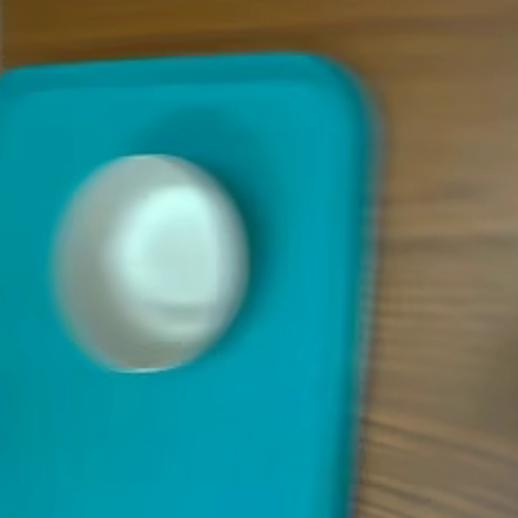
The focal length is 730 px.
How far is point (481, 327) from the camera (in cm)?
35.9
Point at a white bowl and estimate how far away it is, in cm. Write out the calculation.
Location: (150, 257)
Endpoints: (150, 155), (150, 369)
Size in the image = 369 - 155 = 214 px
Actual size ≈ 12.8 cm
Depth = focal length × actual size / size in the image = 730 × 12.8 / 214 = 43.7 cm
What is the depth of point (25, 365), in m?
0.49
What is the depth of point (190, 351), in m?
0.42
